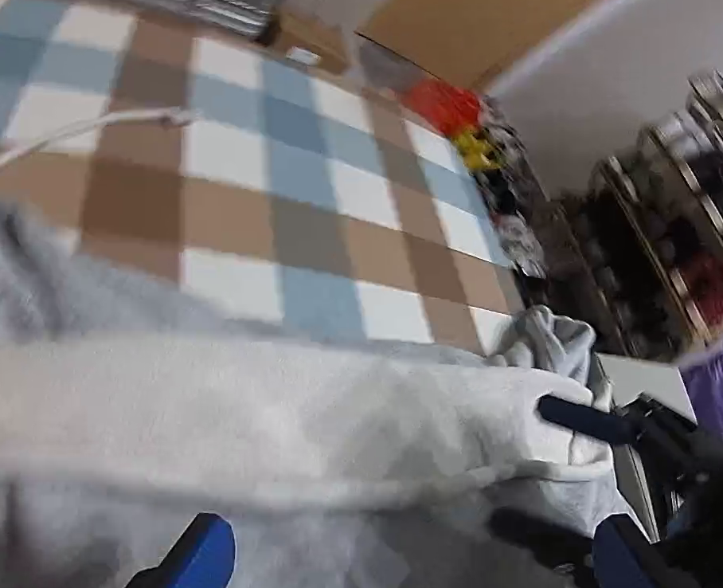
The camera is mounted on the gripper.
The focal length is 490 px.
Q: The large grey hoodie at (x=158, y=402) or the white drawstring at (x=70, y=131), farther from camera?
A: Probably the white drawstring.
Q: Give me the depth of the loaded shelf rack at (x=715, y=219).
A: I'd estimate 103.7 centimetres.
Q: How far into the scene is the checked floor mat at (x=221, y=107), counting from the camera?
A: I'd estimate 32.4 centimetres.
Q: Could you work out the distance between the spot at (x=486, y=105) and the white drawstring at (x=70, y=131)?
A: I get 178.5 centimetres.
